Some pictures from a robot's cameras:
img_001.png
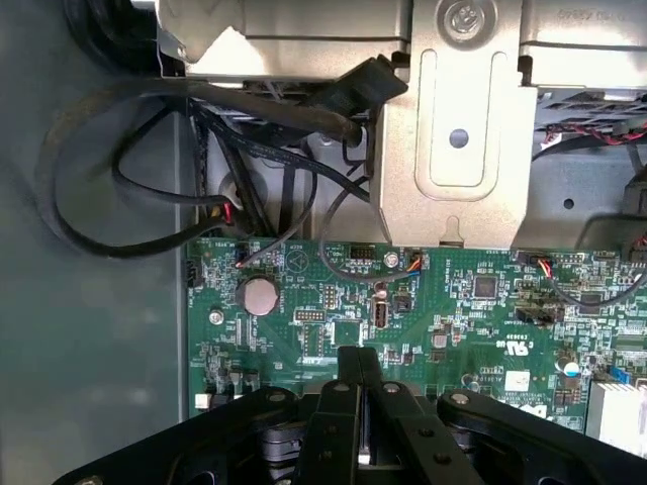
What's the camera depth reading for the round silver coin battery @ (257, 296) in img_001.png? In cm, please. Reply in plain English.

The depth is 21.2 cm.

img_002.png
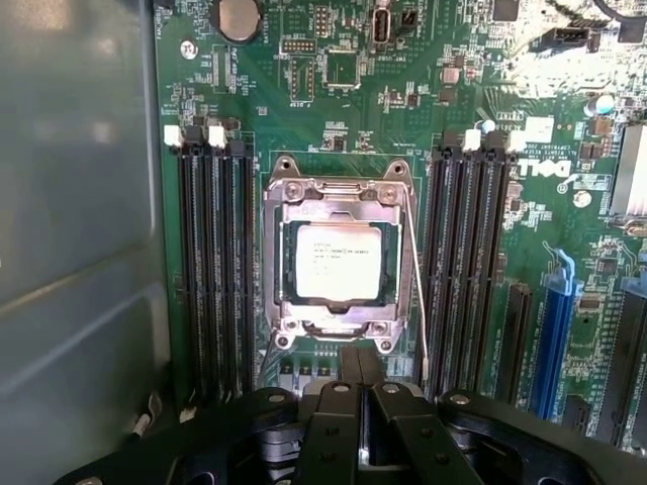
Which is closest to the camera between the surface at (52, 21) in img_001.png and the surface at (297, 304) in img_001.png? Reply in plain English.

That's the surface at (52, 21) in img_001.png.

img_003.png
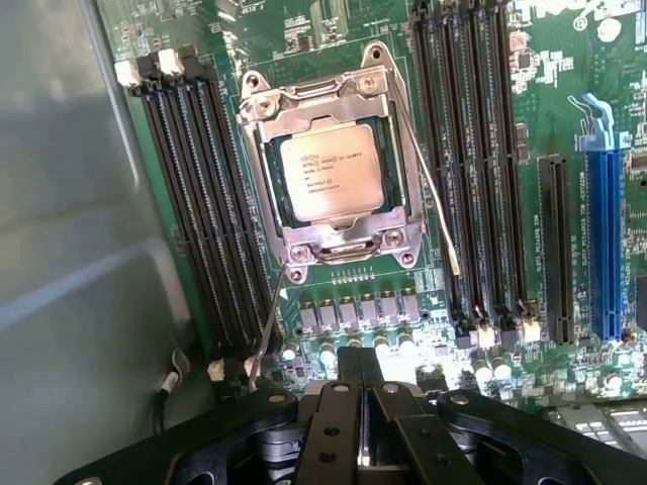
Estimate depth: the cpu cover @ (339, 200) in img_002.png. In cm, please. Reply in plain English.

19.4 cm or so.

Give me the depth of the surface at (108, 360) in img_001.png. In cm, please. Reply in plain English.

Estimated at 14.7 cm.

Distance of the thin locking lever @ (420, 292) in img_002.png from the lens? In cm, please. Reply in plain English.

Roughly 20.6 cm from the viewpoint.

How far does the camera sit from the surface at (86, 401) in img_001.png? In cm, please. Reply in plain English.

13.4 cm, roughly.

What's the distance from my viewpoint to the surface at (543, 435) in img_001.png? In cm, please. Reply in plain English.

Somewhere near 8.6 cm.

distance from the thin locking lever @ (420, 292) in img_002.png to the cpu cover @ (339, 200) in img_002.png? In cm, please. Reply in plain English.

6.4 cm

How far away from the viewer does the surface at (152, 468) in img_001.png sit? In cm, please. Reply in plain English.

Somewhere near 7.5 cm.

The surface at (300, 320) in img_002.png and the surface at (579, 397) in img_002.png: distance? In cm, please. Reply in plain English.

Estimated: 16.1 cm.

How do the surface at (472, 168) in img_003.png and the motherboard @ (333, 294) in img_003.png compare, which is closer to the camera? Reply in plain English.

The nearer one is the surface at (472, 168) in img_003.png.

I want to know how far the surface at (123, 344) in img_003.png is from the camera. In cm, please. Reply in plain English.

Approximately 17.1 cm.

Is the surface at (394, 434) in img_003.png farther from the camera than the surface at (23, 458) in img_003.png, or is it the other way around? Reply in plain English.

The farther one is the surface at (23, 458) in img_003.png.

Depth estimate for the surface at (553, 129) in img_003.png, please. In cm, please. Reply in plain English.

Approximately 17.2 cm.

